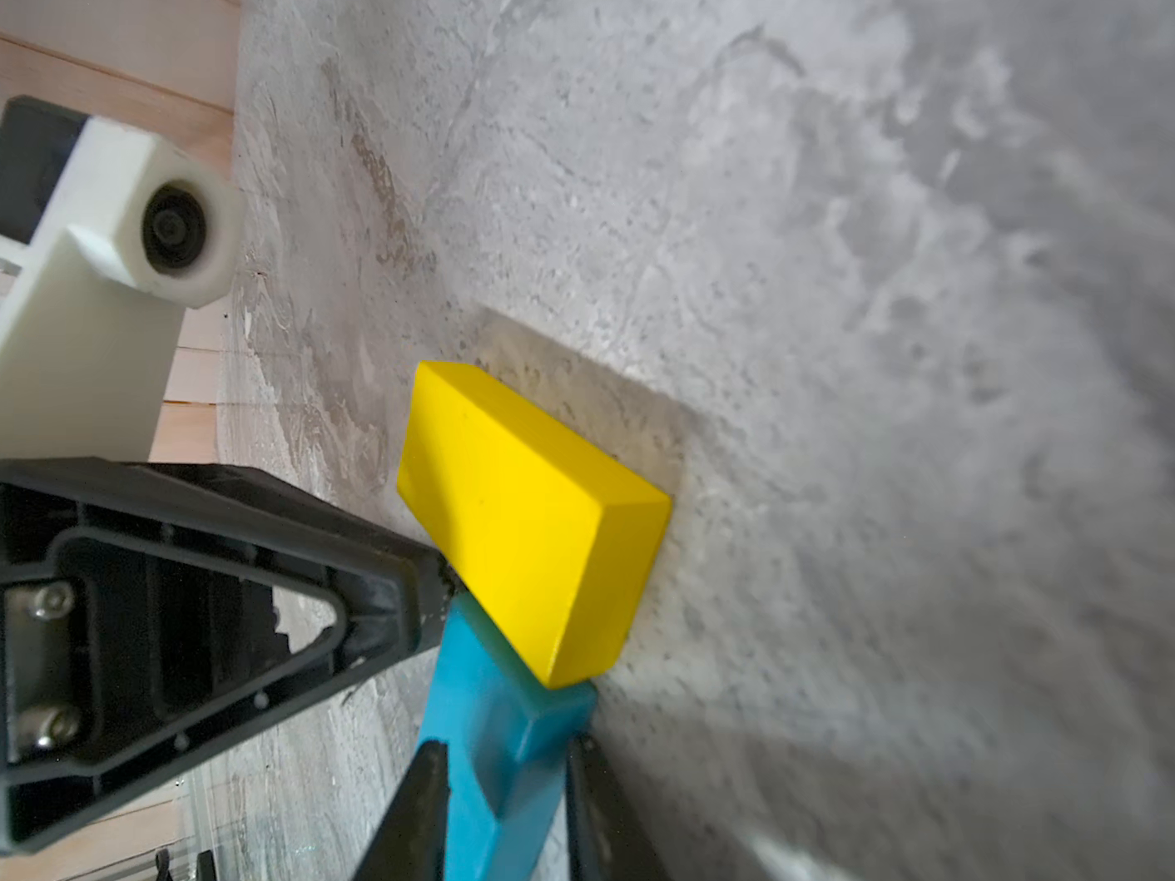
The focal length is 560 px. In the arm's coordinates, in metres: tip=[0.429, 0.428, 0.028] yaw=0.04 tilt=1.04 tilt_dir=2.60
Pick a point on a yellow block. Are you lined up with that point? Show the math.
Yellow block: at (523, 515)
Going straight down, the gripper lands at: (516, 772)
Gap right in the image ~ 0.009 m
Gap up in the image ~ 0.042 m
Image right, in the arm's axes = (cos(yaw), sin(yaw)) = (cos(0.04), sin(0.04)) = (0.999, 0.040)
Image up, in the arm's axes = (-sin(yaw), cos(yaw)) = (-0.040, 0.999)
Move = gap right * image right + gap up * image up = 0.009 * (0.999, 0.040) + 0.042 * (-0.040, 0.999) = (0.007, 0.042) m
New position = tip + move = (0.429, 0.428) + (0.007, 0.042) = (0.436, 0.470) m
Length of the move = sqrt(0.007**2 + 0.042**2) = 0.043 m
Lined up (within 0.02 m)? 0.043 >= 0.02, so no
